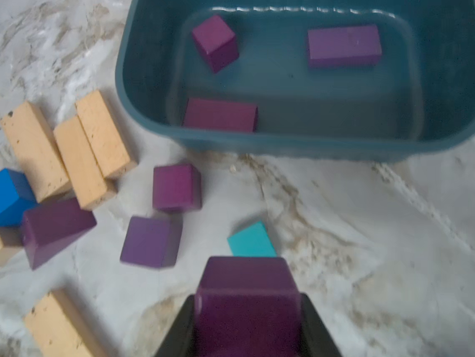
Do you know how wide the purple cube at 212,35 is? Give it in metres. about 0.033 meters
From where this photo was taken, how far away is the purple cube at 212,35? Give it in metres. about 0.239 meters
